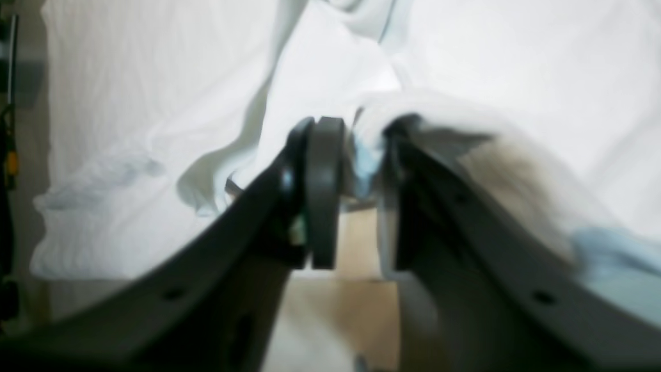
How far is point (498, 123) located from point (218, 198) in centimeters?
About 16.1 centimetres.

Let me know the depth of point (147, 232). Use centimeters.
About 29.7 centimetres.

Estimate depth: point (478, 76). Use centimeters.
About 11.9 centimetres.

How far is point (165, 242) from where the picture was taken in centimeters?
About 27.7 centimetres.

Tell me the distance between the camera and point (498, 123). Use centimeters.
About 10.7 centimetres.

Camera-to-point (507, 238) range in centimeters?
About 6.6 centimetres.

Quick one: depth of point (559, 41) in centimeters?
About 10.2 centimetres.

